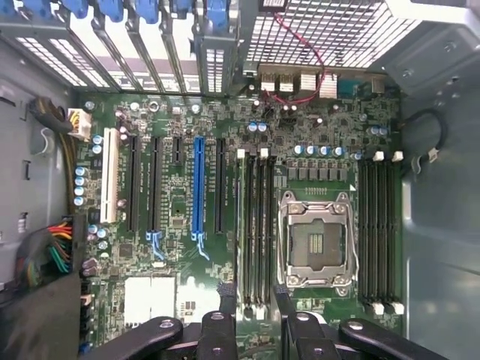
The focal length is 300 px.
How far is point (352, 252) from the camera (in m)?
0.29
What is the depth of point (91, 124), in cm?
28.0
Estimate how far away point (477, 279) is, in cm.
21.7
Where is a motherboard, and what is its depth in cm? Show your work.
Location: (256, 194)
Opposite edges: (89, 221), (400, 219)
Size in the image = sqrt((400 - 89)^2 + (221 - 219)^2) = 311 px
Physical size: about 30.7 cm
Depth = focal length * physical size / size in the image = 300 * 30.7 / 311 = 29.6 cm
